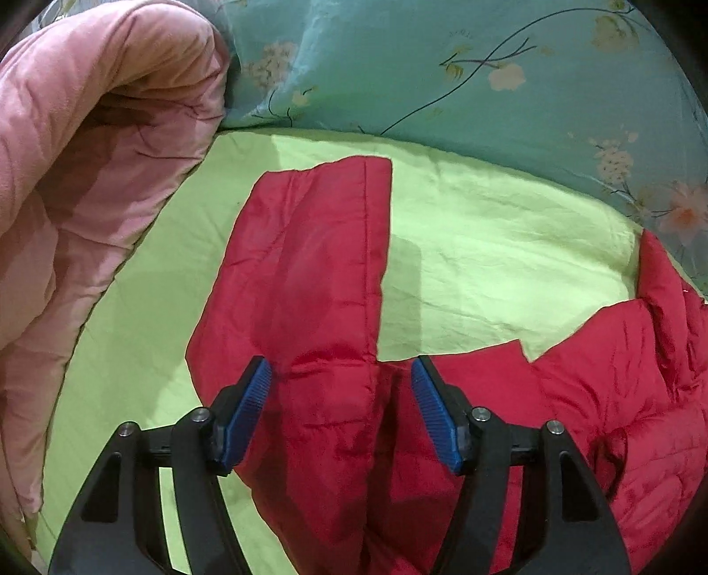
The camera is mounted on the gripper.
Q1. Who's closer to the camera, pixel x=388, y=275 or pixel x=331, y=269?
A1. pixel x=331, y=269

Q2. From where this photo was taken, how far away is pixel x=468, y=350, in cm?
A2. 16.7 cm

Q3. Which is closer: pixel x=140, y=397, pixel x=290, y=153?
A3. pixel x=140, y=397

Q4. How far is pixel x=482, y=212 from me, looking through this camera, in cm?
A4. 20.5 cm

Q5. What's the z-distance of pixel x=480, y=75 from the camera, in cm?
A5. 14.6 cm

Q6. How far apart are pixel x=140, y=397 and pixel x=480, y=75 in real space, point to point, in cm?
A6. 37.1 cm

